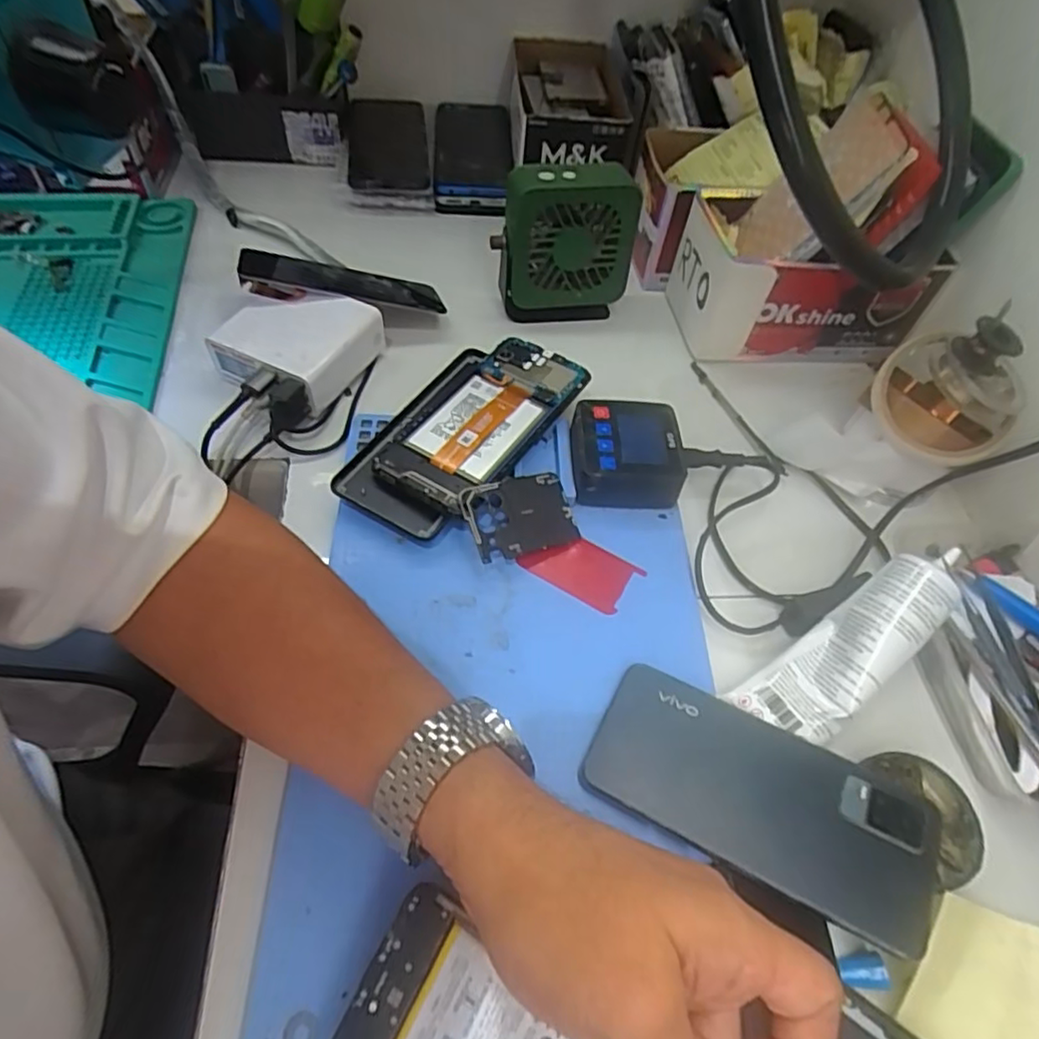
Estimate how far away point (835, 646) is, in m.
0.331
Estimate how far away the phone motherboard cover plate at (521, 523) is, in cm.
38.4
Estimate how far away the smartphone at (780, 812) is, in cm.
30.8
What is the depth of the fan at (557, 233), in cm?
49.9
